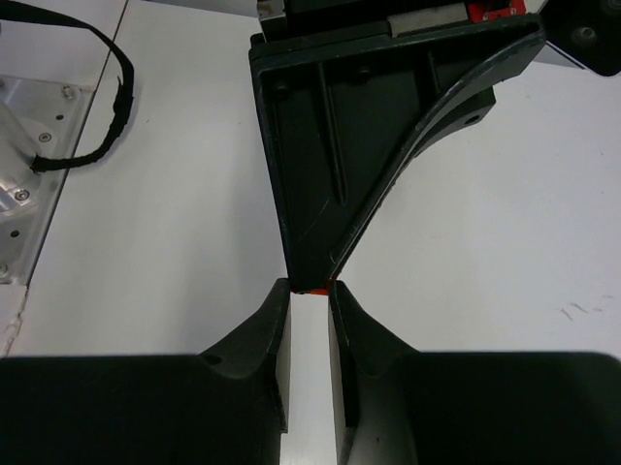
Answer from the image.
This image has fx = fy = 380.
Determine whether the point at (x=541, y=138) or the point at (x=326, y=56) is closer to the camera.
Answer: the point at (x=326, y=56)
From this vantage point, how far off is the point at (x=496, y=205)?
Answer: 40.2 centimeters
Find the depth of the point at (x=437, y=310).
Answer: 33.7 centimeters
